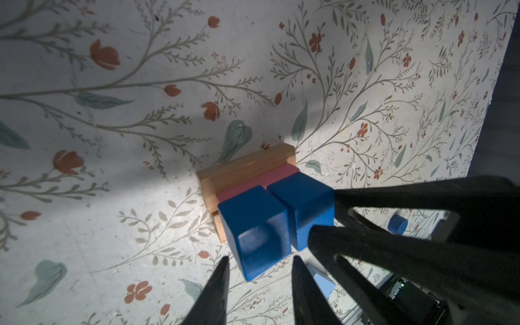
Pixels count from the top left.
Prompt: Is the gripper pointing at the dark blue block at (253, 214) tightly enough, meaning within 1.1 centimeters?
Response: nope

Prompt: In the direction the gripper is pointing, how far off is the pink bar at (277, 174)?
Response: approximately 5.1 centimeters

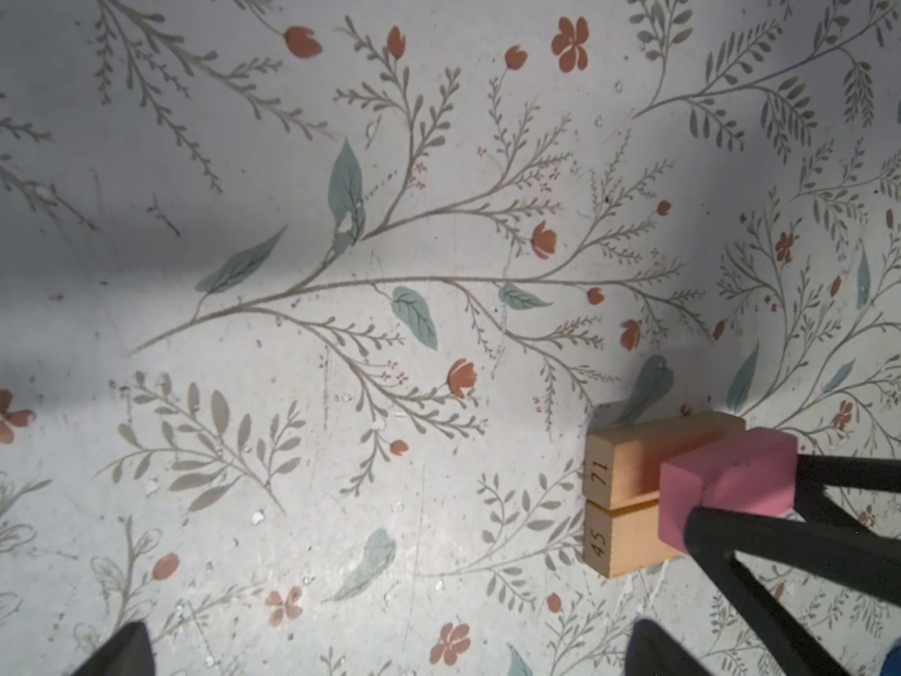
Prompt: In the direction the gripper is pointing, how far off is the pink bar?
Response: approximately 8.3 centimeters

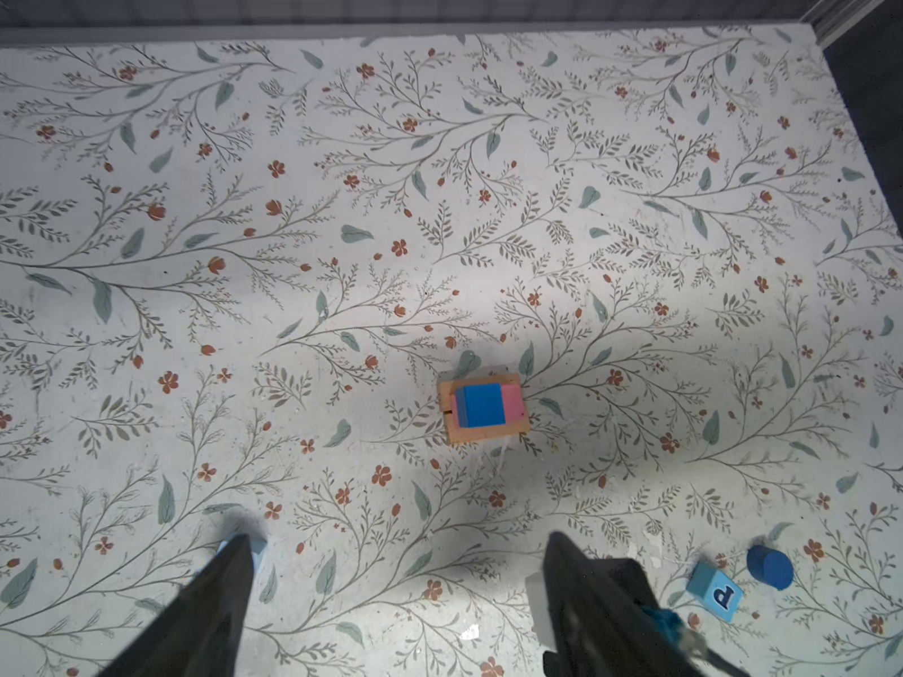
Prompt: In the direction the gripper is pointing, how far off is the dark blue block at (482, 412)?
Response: approximately 17.6 centimeters

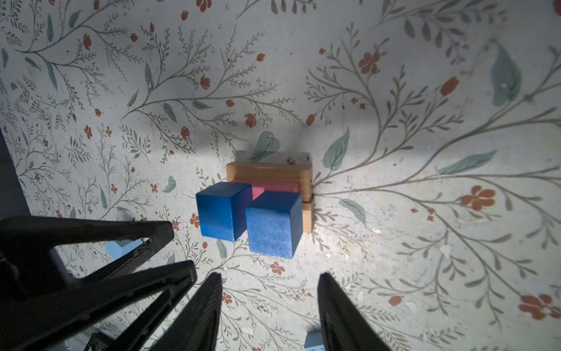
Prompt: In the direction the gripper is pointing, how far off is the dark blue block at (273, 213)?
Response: approximately 3.1 centimeters

